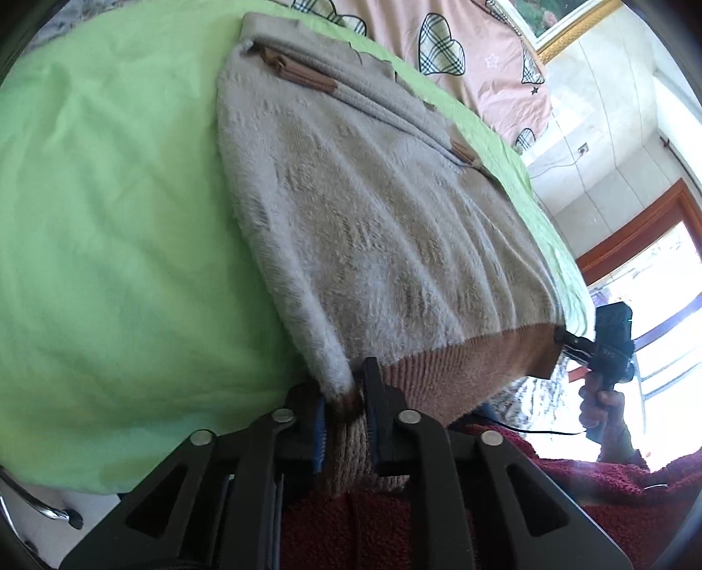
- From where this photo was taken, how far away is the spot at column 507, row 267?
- 0.267 meters
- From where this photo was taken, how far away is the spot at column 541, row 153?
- 1.082 meters
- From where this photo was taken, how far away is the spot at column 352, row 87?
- 0.247 meters
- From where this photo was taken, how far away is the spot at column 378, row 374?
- 0.102 meters
